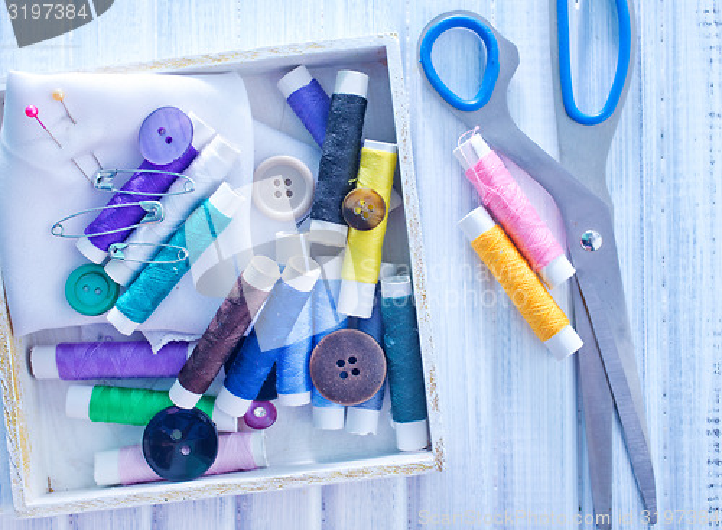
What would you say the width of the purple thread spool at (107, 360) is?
The purple thread spool at (107, 360) measures 1.3 cm across.
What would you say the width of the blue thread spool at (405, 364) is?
The blue thread spool at (405, 364) measures 1.1 cm across.
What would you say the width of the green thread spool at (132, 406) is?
The green thread spool at (132, 406) measures 1.2 cm across.
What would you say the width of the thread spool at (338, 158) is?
The thread spool at (338, 158) measures 1.3 cm across.
